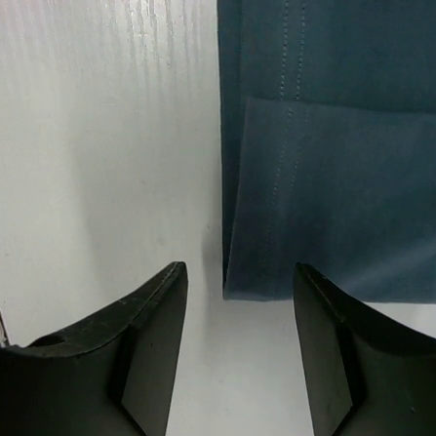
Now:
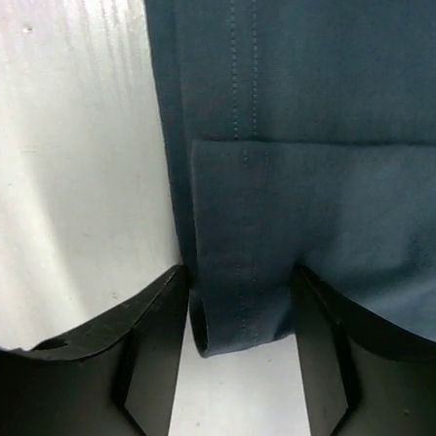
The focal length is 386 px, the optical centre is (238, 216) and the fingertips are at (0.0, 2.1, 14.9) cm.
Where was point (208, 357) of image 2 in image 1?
[229, 300]
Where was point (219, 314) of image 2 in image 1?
[242, 262]
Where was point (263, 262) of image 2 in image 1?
[293, 214]
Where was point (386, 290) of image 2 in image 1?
[405, 249]
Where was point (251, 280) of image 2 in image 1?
[279, 231]
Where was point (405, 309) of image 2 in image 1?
[422, 268]
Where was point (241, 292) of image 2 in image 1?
[265, 249]
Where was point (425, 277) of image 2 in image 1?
out of view
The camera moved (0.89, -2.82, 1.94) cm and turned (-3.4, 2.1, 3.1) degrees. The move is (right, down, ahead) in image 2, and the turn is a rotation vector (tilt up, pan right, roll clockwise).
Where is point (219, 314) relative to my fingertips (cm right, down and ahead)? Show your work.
In image 1: (242, 262)
Lens distortion: small
With the camera's turn undone = (242, 262) rotated by (3.4, -2.1, -3.1) degrees = (230, 239)
Disparity in y = 239 - 314 = -75 px
Pixels from centre = 239 - 216 = 23 px
Depth = (focal length · move down - pixels from centre · move ahead) / disparity = (386 · (-2.82) - 23 · 1.94) / (-75) = (-1088.52 - 44.62) / (-75) = -1133.14 / (-75) = 15.1 cm
Right of the camera = (x - centre x) · depth / focal length = (219 - 238) · 15.1 / 386 = -0.7 cm
Down from the camera = (y - centre y) · depth / focal length = (314 - 216) · 15.1 / 386 = 3.8 cm
Offset = (right, down, depth) - fingertips = (-0.7, 3.8, 15.1) - (0.0, 2.1, 14.9) = (-0.7, 1.7, 0.2) cm
Would closing now pinch that exact spot? maybe
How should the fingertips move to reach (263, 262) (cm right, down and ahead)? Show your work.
In image 1: (293, 214)
Lens distortion: small
With the camera's turn undone = (293, 214) rotated by (3.4, -2.1, -3.1) degrees = (278, 189)
Disparity in y = 189 - 262 = -73 px
Pixels from centre = 189 - 216 = -27 px
Depth = (focal length · move down - pixels from centre · move ahead) / disparity = (386 · (-2.82) - (-27) · 1.94) / (-73) = (-1088.52 - (-52.38)) / (-73) = -1036.14 / (-73) = 14.2 cm
Right of the camera = (x - centre x) · depth / focal length = (263 - 238) · 14.2 / 386 = 0.9 cm
Down from the camera = (y - centre y) · depth / focal length = (262 - 216) · 14.2 / 386 = 1.7 cm
Offset = (right, down, depth) - fingertips = (0.9, 1.7, 14.2) - (0.0, 2.1, 14.9) = (0.9, -0.4, -0.7) cm
Would closing now pinch that exact spot? yes
